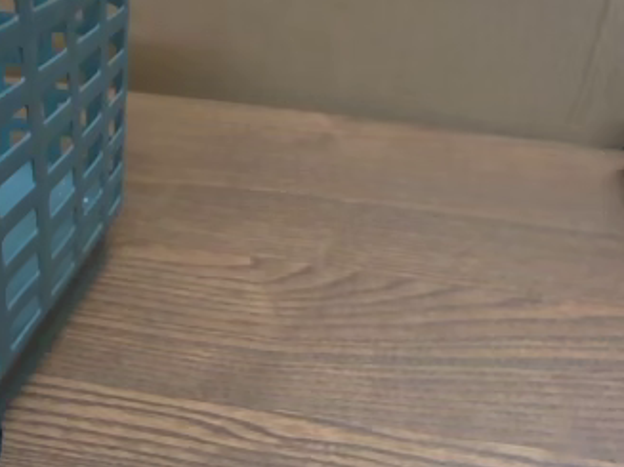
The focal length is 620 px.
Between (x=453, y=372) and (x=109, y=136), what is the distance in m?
0.224

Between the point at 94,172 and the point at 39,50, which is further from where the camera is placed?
the point at 94,172

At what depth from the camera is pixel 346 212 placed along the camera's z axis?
0.465 metres

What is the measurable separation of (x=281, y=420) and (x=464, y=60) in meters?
0.414

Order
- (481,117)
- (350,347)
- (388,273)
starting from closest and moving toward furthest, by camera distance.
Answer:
(350,347), (388,273), (481,117)

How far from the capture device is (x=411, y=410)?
31.4cm

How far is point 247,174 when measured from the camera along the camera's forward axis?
1.659 feet

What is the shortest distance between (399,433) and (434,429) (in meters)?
0.018

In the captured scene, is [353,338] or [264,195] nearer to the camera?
[353,338]

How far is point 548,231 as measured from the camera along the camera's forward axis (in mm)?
465

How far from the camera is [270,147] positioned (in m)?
0.549

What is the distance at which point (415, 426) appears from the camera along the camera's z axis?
0.307 m

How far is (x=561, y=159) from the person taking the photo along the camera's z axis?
573 mm

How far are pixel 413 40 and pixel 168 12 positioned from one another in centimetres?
24.3

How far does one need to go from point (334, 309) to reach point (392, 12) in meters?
0.328

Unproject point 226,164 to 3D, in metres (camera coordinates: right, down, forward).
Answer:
(-0.072, -0.058, 0.516)

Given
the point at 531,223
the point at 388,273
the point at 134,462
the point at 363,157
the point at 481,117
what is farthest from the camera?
the point at 481,117

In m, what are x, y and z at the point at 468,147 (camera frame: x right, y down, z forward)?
(0.147, -0.081, 0.578)

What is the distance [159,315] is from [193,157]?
0.650 ft

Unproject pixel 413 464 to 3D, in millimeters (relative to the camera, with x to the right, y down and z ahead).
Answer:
(46, 105, 288)

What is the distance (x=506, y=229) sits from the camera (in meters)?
0.464

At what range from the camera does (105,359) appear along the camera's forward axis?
1.074 feet
